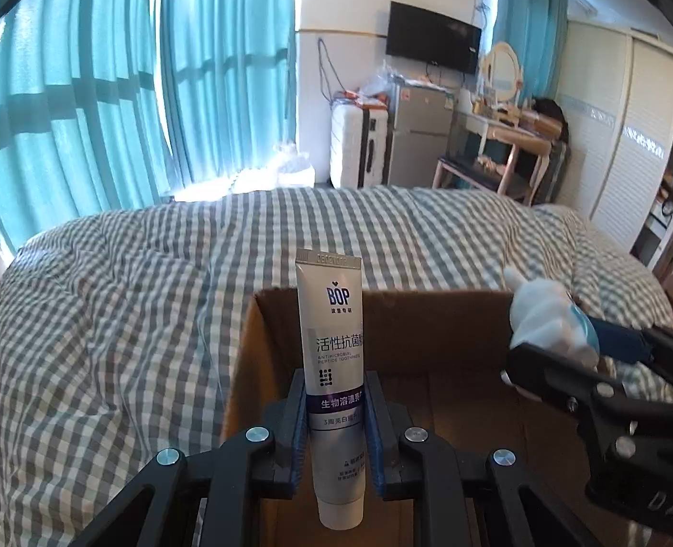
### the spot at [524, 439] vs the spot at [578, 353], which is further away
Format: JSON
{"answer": "spot at [524, 439]"}

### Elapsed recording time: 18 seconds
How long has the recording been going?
18 seconds

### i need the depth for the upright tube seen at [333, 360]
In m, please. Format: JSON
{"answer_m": 0.096}

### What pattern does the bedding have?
A small checked pattern

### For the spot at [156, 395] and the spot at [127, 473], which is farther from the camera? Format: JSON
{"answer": "spot at [156, 395]"}

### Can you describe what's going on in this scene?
A black gripper is holding a white tube with Chinese writing upright over an open cardboard box on a bed, while another black gripper at the right holds a white object. Behind the bed is a room with teal curtains, a white suitcase, a small fridge, a wall-mounted TV and a dressing table with a mirror.

